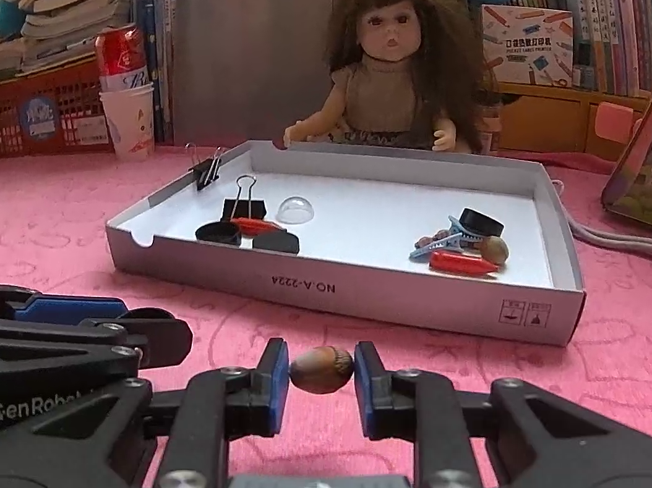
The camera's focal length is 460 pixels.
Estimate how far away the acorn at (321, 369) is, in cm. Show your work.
Real size: about 1.5 cm
Edges: (321, 347), (321, 394)
Size in the image = 394 - 347 = 47 px
Depth = focal length * real size / size in the image = 460 * 1.5 / 47 = 14.7 cm
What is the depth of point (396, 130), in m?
0.484
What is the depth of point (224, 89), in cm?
60.0
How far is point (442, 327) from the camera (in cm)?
23.9
